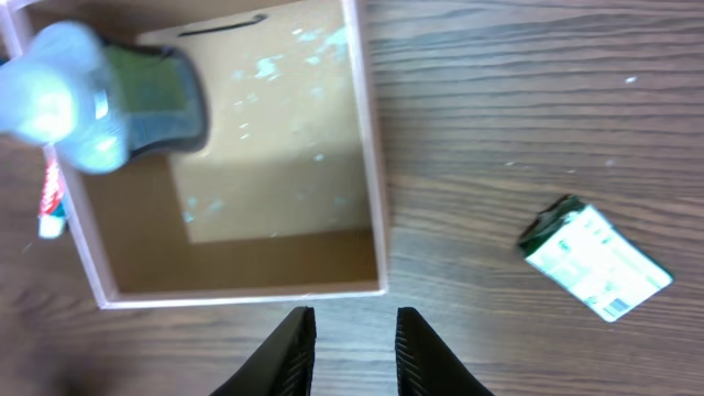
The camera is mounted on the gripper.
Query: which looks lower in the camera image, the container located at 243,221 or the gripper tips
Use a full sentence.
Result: The gripper tips are lower in the camera image.
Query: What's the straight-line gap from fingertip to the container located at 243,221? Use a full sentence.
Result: The gap between the jaw tips and the container located at 243,221 is about 9.4 in.
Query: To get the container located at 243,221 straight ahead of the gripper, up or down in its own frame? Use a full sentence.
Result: In the gripper's frame, pointing straight at the container located at 243,221 requires the gripper to move down.
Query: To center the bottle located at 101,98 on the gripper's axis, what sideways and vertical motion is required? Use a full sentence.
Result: To line the gripper up with the bottle located at 101,98 in its own frame, it should move 5.4 in to the left and 1.5 in up.
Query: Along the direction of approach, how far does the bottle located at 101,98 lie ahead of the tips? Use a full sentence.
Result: The approach depth from the fingertips to the bottle located at 101,98 is about 5.0 in.
